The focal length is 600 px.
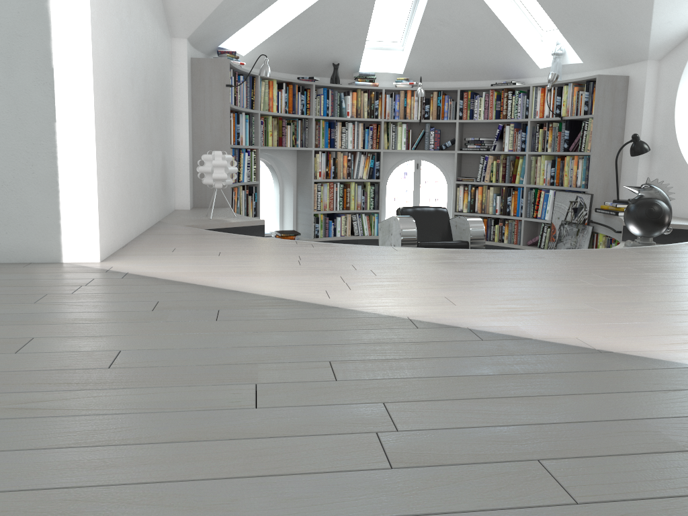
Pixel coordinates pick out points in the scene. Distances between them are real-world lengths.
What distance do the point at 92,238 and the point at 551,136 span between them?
17.8 feet

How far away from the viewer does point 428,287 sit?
2354 millimetres

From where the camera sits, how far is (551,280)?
100 inches

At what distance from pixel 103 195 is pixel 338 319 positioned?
1540mm

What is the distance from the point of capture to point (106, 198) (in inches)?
113

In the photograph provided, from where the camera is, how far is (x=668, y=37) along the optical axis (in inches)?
213

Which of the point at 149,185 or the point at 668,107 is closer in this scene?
the point at 149,185

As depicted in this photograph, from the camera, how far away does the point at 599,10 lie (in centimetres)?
548

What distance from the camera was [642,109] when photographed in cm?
584

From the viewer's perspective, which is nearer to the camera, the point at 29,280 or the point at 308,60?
the point at 29,280

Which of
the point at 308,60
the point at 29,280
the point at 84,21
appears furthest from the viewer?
the point at 308,60

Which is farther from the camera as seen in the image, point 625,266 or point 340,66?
point 340,66

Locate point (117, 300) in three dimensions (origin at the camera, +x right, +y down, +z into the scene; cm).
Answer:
(-78, 21, 206)

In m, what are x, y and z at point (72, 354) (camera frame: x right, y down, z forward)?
(-0.69, 0.29, 1.51)

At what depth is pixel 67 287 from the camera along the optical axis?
2.23 meters

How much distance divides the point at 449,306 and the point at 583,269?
41.9 inches

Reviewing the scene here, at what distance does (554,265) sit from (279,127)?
458cm

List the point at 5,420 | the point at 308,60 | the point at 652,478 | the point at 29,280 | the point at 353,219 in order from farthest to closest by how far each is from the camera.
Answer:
the point at 353,219 → the point at 308,60 → the point at 29,280 → the point at 5,420 → the point at 652,478

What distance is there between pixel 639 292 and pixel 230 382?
5.69ft

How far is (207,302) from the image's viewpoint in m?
2.06

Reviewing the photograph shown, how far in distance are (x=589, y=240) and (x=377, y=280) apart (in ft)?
13.9

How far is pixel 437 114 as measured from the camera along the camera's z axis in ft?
24.8

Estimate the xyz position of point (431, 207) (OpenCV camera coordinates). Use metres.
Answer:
(0.88, -0.32, 5.96)
